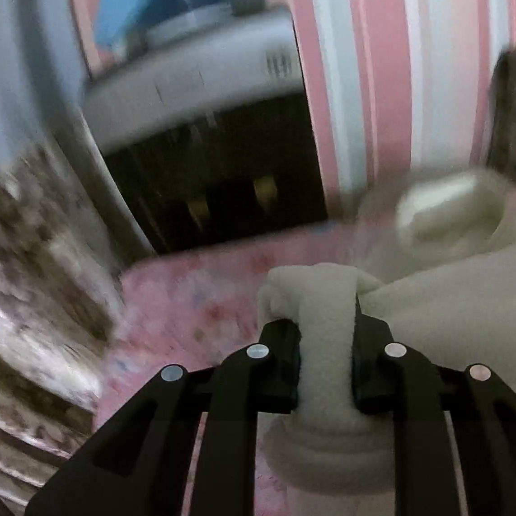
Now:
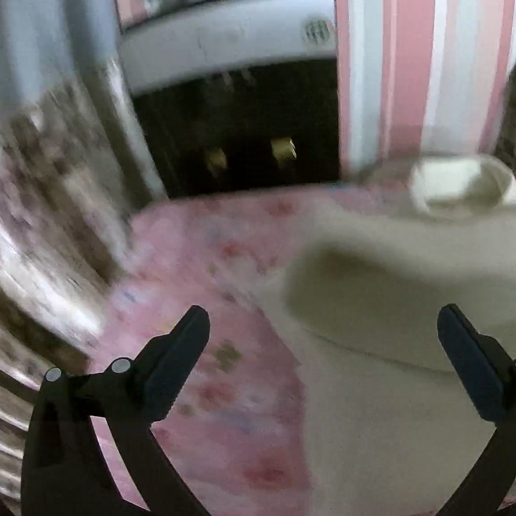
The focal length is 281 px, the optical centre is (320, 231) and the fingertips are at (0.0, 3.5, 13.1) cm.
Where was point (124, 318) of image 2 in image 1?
[117, 387]
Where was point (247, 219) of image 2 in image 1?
[230, 276]
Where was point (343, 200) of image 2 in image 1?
[326, 245]
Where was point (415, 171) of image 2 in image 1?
[401, 201]
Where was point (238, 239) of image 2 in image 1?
[222, 299]
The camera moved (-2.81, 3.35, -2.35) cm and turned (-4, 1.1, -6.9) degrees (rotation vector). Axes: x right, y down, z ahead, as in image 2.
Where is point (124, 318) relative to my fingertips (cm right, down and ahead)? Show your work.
Same point in image 1: (117, 387)
Lens distortion: too large to triangulate
Depth ≈ 25.0 cm
Right of the camera ≈ -22.3 cm
Down from the camera ≈ 10.0 cm
From the fingertips = (right, down, depth) − fingertips = (-22.3, 10.0, 25.0) − (0.0, 3.5, 13.1) = (-22.3, 6.5, 11.9) cm
Between the fingers? no
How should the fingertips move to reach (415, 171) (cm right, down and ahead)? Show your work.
Same point in image 1: (401, 201)
Lens distortion: too large to triangulate
Depth ≈ 34.3 cm
Right of the camera ≈ 12.3 cm
Down from the camera ≈ -7.6 cm
From the fingertips = (right, down, depth) − fingertips = (12.3, -7.6, 34.3) − (0.0, 3.5, 13.1) = (12.3, -11.1, 21.2) cm
Between the fingers? no
